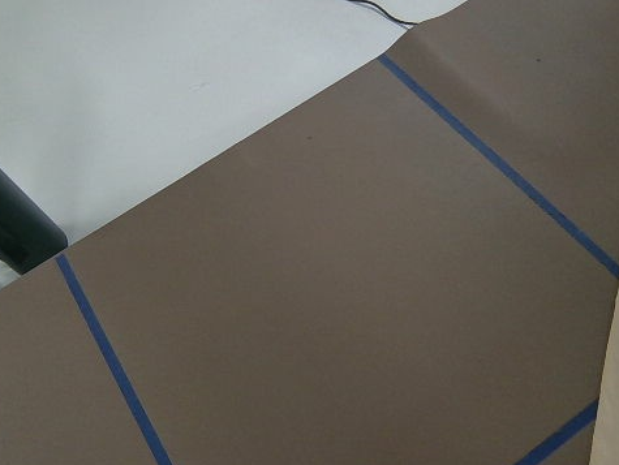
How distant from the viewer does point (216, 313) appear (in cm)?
54.9

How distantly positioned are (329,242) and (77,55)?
0.550m

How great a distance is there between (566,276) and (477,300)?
78 millimetres

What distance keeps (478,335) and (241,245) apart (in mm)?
230

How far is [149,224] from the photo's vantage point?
0.603 metres

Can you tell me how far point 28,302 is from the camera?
1.893 feet

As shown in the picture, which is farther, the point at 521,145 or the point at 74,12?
the point at 74,12

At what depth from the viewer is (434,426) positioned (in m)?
0.481

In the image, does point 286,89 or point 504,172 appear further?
point 286,89

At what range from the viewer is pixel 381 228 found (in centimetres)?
57.0

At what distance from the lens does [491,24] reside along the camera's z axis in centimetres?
67.4

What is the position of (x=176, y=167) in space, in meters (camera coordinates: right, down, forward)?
(-0.168, -0.082, 0.763)

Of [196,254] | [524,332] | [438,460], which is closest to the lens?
[438,460]

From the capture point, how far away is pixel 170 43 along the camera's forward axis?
2.864 ft

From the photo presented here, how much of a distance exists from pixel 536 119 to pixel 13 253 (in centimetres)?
55.9

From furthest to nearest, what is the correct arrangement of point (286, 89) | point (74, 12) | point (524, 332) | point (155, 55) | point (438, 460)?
point (74, 12), point (155, 55), point (286, 89), point (524, 332), point (438, 460)

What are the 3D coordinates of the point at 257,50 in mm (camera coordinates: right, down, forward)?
(-73, -255, 846)

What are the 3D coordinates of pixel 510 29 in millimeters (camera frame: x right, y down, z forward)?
(219, -222, 668)

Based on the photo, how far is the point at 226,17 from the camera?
88.6cm

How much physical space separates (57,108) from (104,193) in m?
0.175

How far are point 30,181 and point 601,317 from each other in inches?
26.67

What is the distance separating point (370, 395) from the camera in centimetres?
49.8

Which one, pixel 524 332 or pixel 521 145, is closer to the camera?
pixel 524 332
